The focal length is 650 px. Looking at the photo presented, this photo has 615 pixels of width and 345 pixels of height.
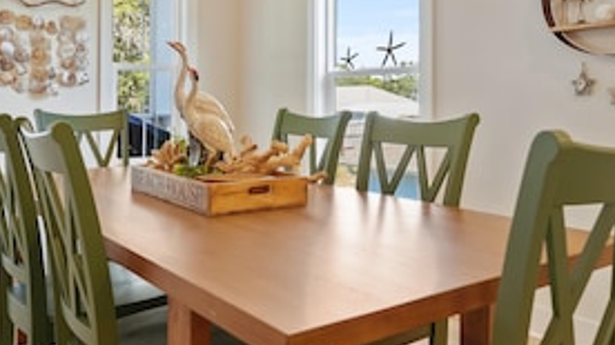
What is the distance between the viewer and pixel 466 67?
3.33 meters

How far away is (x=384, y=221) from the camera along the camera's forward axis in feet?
5.59

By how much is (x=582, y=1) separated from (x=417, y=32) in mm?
940

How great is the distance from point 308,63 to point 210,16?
98 centimetres

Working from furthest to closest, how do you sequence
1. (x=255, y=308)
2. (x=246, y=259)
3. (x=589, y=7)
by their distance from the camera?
(x=589, y=7) > (x=246, y=259) > (x=255, y=308)

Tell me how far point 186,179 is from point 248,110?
10.0ft

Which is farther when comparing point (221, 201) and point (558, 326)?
point (221, 201)

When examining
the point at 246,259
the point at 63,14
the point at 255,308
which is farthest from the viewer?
the point at 63,14

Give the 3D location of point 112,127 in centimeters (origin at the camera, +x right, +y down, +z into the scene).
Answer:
(-94, -21, 301)

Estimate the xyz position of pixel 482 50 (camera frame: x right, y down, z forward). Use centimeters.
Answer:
(84, -60, 325)

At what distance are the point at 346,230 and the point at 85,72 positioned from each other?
3167 millimetres

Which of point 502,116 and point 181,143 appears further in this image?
point 502,116

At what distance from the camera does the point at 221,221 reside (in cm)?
166

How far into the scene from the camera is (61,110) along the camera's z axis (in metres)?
4.16

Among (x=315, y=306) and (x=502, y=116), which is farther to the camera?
(x=502, y=116)

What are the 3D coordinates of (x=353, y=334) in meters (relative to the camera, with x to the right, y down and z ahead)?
(0.06, 0.23, 0.95)

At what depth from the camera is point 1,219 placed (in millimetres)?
1988

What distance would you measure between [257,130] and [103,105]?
1.12 meters

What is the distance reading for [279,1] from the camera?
450 centimetres

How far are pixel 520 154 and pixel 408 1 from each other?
3.66 feet

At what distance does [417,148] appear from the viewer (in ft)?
7.35

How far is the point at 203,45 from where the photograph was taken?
472cm

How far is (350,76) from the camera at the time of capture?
4.09m
